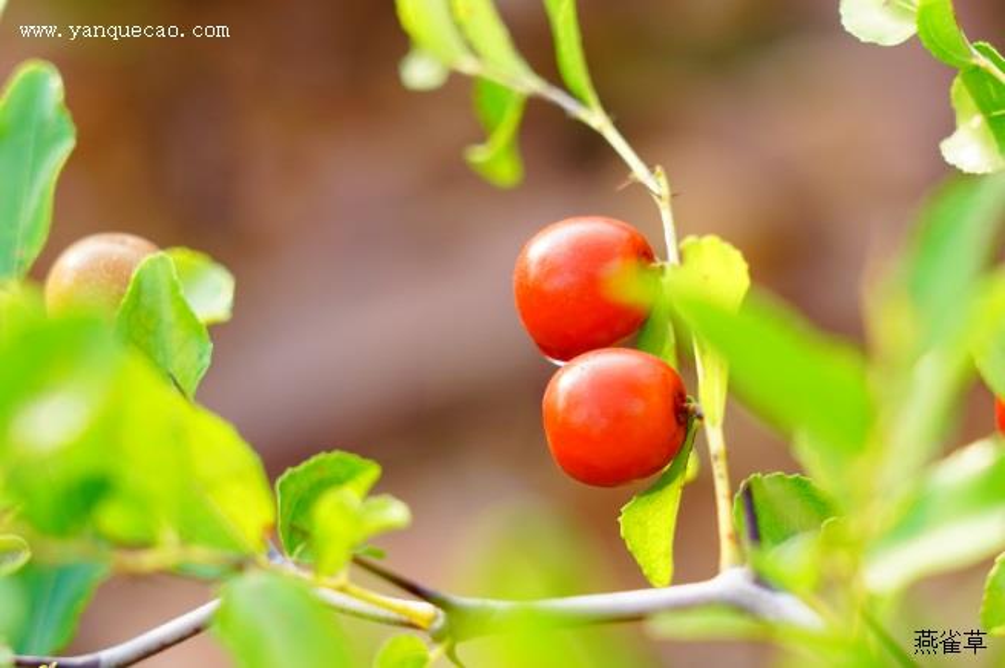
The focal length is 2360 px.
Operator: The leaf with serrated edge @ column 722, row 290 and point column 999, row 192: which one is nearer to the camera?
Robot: Between point column 999, row 192 and the leaf with serrated edge @ column 722, row 290, the nearer to the camera turns out to be point column 999, row 192.
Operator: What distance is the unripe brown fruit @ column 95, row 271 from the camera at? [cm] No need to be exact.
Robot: Relative to the camera, the unripe brown fruit @ column 95, row 271 sits at a depth of 35 centimetres.
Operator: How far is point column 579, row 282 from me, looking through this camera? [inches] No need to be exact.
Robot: The z-distance from the camera to point column 579, row 282 is 13 inches.
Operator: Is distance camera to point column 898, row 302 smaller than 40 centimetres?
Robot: yes
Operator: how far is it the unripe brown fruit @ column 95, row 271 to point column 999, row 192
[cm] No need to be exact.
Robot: Measured point to point, the unripe brown fruit @ column 95, row 271 and point column 999, row 192 are 16 centimetres apart.
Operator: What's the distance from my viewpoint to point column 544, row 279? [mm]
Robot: Point column 544, row 279 sits 336 millimetres from the camera.
